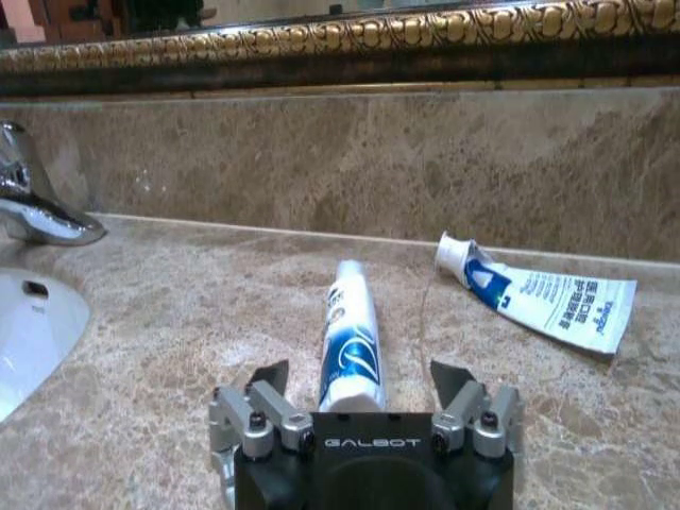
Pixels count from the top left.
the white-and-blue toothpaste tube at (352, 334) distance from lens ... 0.215 m
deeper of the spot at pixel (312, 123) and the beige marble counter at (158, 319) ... the spot at pixel (312, 123)
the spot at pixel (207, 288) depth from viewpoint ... 0.345 m
